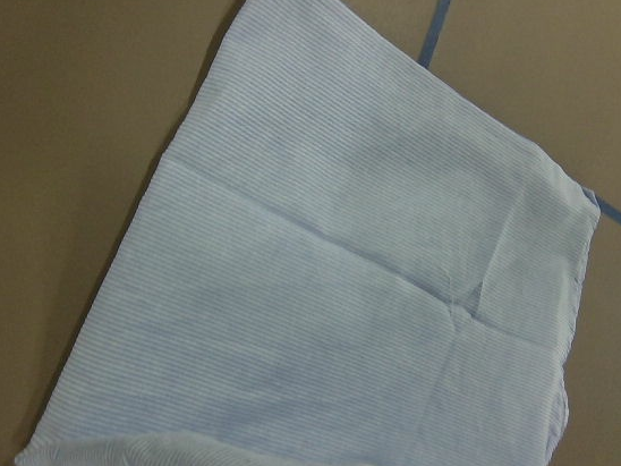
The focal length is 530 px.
closer to camera: point (x=316, y=151) or point (x=47, y=254)?
Point (x=47, y=254).
